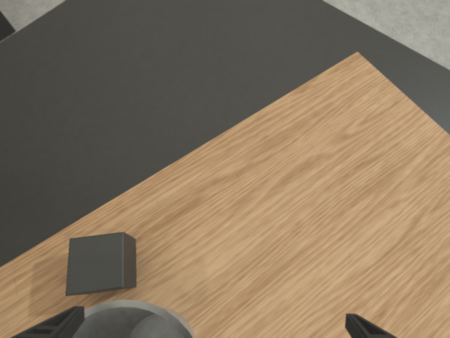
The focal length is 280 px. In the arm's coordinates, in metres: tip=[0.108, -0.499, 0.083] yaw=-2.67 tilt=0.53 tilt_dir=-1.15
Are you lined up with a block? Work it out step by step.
Block: pixel (101, 263)
Going straight down, the gripper lands at: (213, 300)
Error right in the image ~ -0.082 m
Error up in the image ~ 0.025 m
Image right, in the arm's axes = (cos(yaw), sin(yaw)) = (cos(-2.67), sin(-2.67)) = (-0.891, -0.454)
Image up, in the arm's axes = (-sin(yaw), cos(yaw)) = (0.454, -0.891)
Move = error right * image right + error up * image up = -0.082 * (-0.891, -0.454) + 0.025 * (0.454, -0.891) = (0.084, 0.015) m
New position = tip + move = (0.108, -0.499) + (0.084, 0.015) = (0.192, -0.484) m
Length of the move = sqrt(0.084**2 + 0.015**2) = 0.085 m
Lined up (within 0.02 m)? 0.085 >= 0.02, so no
